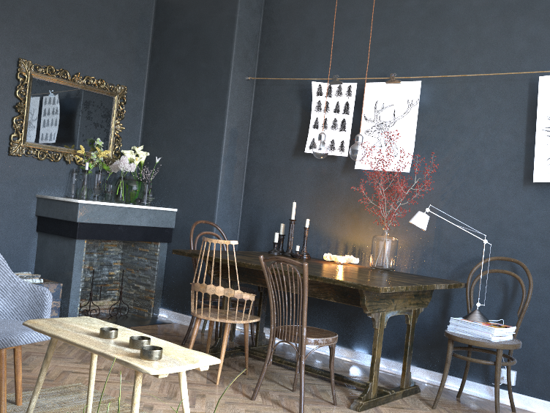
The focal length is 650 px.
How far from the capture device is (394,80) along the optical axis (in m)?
4.65

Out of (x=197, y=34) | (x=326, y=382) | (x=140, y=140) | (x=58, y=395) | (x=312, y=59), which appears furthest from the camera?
(x=140, y=140)

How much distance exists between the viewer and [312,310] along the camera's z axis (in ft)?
16.7

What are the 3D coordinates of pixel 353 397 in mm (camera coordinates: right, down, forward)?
(469, 1136, 3843)

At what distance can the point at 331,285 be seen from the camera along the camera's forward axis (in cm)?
379

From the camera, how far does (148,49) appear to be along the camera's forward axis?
6122mm

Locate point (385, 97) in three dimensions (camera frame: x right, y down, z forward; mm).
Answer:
(799, -787, 4704)

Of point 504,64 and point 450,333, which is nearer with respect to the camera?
point 450,333

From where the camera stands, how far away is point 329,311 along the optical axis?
4.99 meters

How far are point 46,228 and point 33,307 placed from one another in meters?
2.33

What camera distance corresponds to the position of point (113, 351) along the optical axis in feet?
6.92

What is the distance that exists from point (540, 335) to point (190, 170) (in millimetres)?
3121

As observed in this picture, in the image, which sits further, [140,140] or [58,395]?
[140,140]

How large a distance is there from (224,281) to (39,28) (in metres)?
2.63

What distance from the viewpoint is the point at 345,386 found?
4.08 m

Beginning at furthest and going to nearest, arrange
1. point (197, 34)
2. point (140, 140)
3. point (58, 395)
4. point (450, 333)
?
point (140, 140)
point (197, 34)
point (450, 333)
point (58, 395)

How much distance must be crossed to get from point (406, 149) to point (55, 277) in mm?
2920

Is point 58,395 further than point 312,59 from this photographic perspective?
No

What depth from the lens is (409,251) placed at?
15.1 ft

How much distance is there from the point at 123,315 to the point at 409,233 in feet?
8.54

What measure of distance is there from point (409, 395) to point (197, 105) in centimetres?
304

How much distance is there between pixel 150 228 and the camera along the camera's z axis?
18.2ft

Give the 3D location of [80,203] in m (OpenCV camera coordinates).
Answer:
(-1.49, -0.02, 5.00)
